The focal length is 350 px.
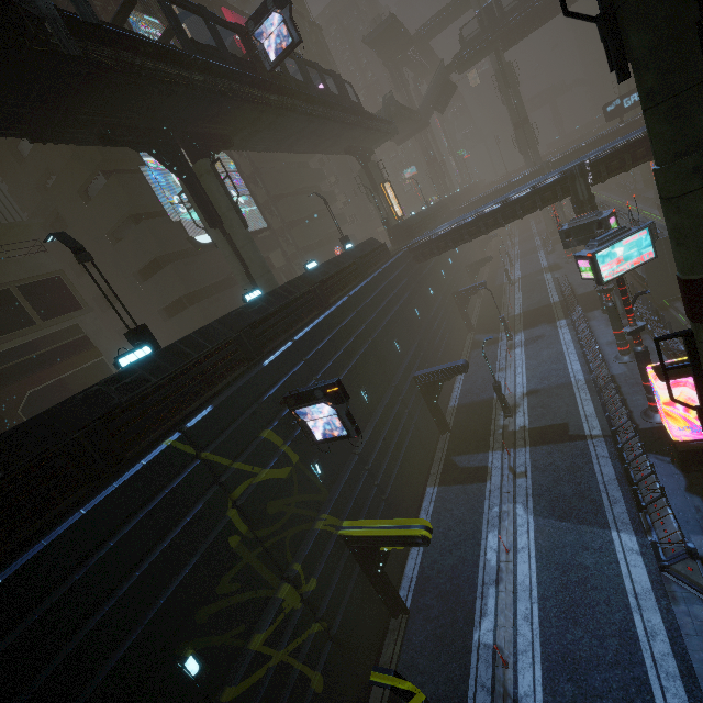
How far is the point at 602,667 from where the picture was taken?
34.4 ft

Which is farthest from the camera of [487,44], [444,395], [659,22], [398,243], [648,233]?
[487,44]

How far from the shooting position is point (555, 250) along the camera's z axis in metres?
52.0

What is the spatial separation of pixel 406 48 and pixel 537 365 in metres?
67.8

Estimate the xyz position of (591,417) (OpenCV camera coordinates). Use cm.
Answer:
(1330, 368, 1948)

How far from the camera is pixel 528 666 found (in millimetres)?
11312

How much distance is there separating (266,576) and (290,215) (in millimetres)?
33809

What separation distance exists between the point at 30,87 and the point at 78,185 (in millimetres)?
14374

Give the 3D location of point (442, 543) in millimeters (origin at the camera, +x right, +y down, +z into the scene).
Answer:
(4355, 9211, 16891)

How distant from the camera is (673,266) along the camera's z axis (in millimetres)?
25344

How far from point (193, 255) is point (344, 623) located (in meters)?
24.9

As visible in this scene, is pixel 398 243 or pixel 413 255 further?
pixel 398 243

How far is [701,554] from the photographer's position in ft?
38.7

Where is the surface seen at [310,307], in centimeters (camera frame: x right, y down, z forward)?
(-201, -217, 1714)

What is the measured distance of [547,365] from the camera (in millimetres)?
26172

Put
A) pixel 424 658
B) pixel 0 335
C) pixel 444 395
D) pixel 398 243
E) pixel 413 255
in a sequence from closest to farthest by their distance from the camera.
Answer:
pixel 424 658 < pixel 0 335 < pixel 444 395 < pixel 413 255 < pixel 398 243

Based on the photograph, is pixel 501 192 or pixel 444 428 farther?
pixel 501 192

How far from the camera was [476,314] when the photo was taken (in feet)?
143

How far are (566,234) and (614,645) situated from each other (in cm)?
1957

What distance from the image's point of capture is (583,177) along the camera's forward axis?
2397 centimetres

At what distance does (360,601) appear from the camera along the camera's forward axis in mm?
13844

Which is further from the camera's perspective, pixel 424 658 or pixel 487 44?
pixel 487 44

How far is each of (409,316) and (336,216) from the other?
78.9ft
